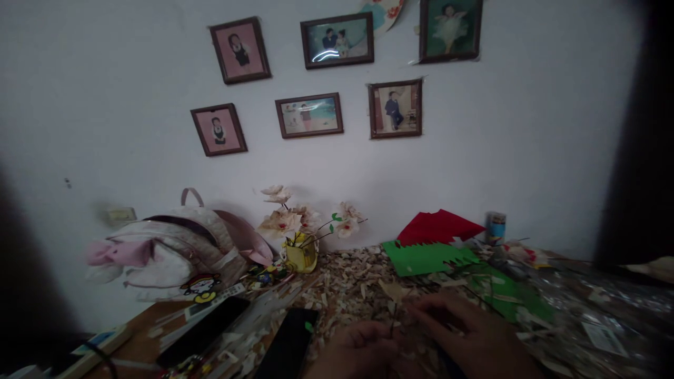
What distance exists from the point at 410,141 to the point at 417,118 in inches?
3.61

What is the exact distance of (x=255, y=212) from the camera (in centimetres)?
62.8

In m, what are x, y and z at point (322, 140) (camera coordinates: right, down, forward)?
(-0.045, -0.204, 0.538)

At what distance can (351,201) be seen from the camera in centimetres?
57.4

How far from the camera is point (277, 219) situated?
1.116 feet

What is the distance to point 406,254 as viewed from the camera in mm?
519

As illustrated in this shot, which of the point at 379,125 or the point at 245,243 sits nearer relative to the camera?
the point at 379,125

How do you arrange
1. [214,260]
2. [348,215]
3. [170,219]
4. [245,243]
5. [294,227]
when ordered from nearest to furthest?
[294,227] < [348,215] < [214,260] < [170,219] < [245,243]

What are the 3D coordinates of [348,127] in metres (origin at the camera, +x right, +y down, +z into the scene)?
(0.037, -0.256, 0.521)

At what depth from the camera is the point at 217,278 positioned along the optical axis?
16.96 inches

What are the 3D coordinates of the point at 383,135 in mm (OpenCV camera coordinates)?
(145, -215, 513)

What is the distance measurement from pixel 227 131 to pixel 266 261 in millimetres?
615

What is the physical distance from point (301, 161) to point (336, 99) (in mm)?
277

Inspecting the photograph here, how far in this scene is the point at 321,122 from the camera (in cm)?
51.9

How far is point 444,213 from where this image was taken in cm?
56.4

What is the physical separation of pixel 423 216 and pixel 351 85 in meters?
0.60

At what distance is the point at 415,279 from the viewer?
1.470 ft

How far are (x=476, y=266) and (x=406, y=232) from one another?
0.660ft

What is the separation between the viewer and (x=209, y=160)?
0.60 metres

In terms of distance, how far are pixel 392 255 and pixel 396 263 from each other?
3.9cm

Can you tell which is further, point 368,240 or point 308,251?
point 368,240

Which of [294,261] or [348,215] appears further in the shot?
[294,261]

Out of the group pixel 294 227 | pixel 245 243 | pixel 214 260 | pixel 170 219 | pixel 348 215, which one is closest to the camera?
pixel 294 227
